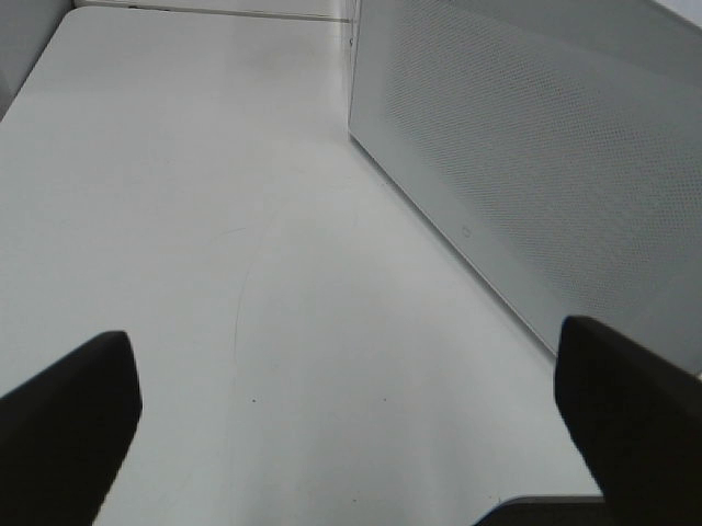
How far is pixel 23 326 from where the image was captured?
1.301ft

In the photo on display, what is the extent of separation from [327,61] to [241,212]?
25.9cm

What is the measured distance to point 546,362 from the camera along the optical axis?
39.6 cm

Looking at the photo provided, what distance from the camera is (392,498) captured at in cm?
32.9

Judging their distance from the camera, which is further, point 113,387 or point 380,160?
point 380,160

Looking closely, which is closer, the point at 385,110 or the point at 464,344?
the point at 464,344

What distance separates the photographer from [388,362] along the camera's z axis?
1.279 ft

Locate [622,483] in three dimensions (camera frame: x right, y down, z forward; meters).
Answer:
(0.050, 0.044, 0.099)

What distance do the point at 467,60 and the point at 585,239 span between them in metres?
0.14

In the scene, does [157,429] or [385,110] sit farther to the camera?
[385,110]

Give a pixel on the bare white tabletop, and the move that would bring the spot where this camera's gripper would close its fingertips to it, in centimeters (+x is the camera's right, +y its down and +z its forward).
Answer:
[166,219], offset (-15.8, -4.8, 35.0)

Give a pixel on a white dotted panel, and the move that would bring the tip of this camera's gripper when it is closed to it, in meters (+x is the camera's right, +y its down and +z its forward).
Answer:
[527,163], offset (0.114, -0.080, 0.226)

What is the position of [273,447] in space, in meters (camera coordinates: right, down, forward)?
(-0.048, 0.133, 0.346)

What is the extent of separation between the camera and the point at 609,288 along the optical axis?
1.063 feet

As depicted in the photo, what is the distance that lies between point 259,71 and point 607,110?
0.44m

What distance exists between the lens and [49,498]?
0.09m

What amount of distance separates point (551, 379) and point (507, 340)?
40mm

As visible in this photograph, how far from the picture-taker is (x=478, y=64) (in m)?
0.35

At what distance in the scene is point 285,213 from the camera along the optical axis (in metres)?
0.48
